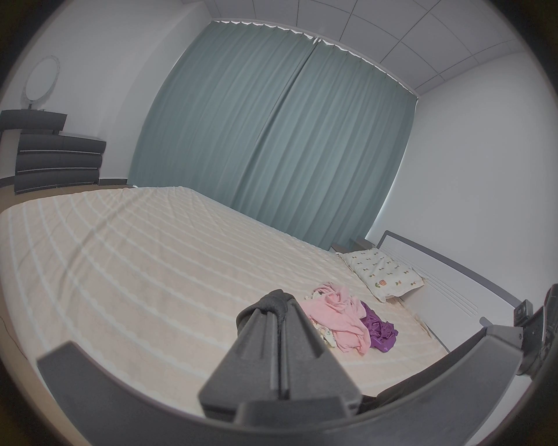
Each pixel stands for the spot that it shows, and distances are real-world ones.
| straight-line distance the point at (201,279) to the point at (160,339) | 219 mm |
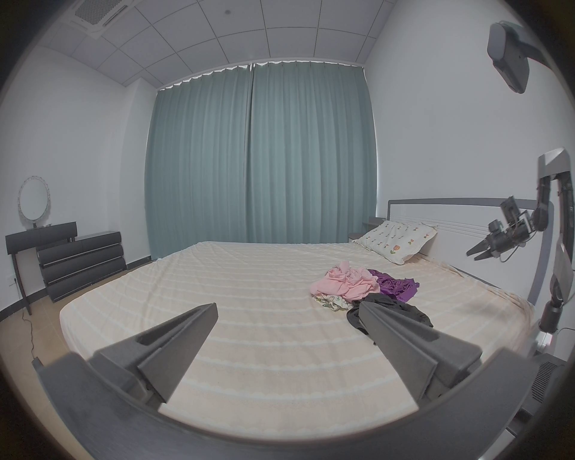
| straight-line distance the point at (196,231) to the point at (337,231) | 1881 mm |
